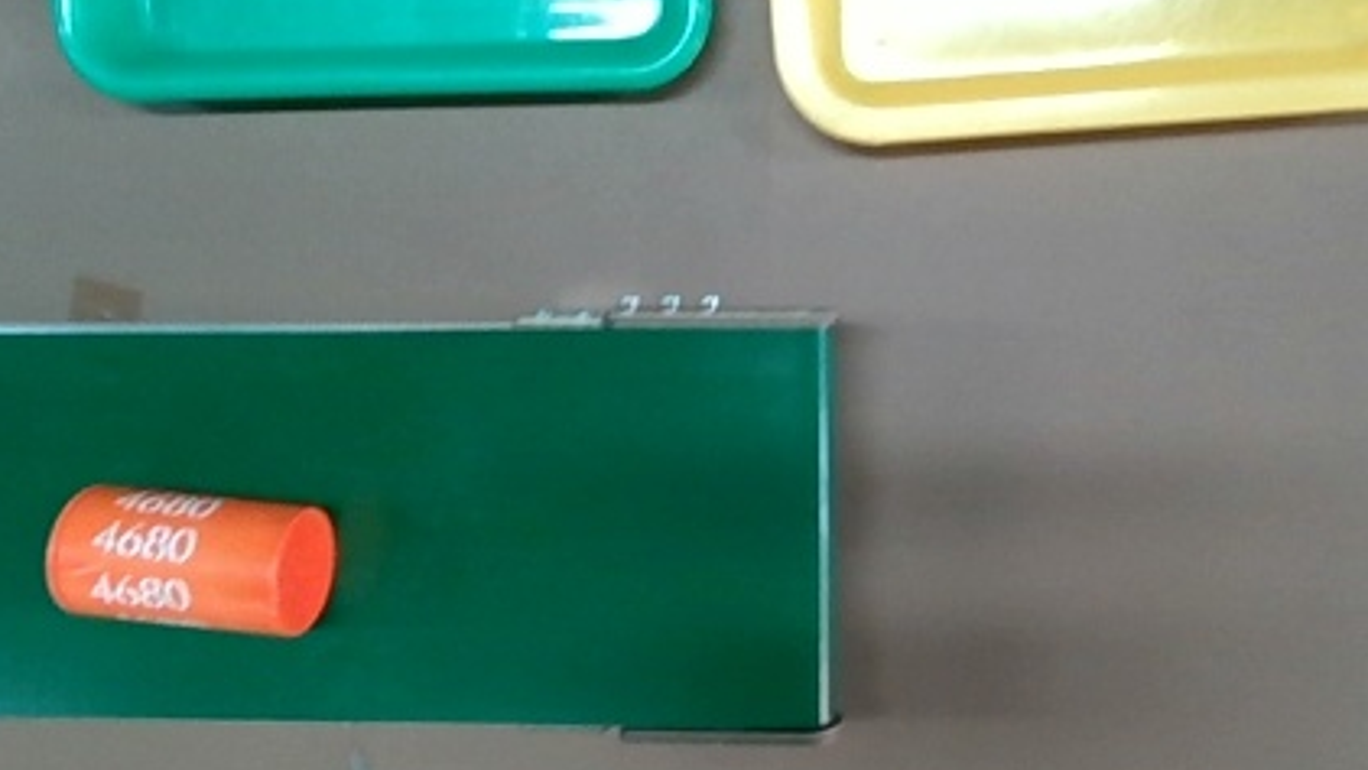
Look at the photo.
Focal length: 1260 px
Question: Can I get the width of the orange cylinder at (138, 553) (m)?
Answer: It measures about 0.046 m.

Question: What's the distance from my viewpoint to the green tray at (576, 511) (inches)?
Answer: Roughly 18.0 in.

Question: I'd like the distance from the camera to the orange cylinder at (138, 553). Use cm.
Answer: It's about 43.6 cm away.

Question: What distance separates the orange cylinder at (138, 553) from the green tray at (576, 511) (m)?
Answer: Roughly 0.151 m.

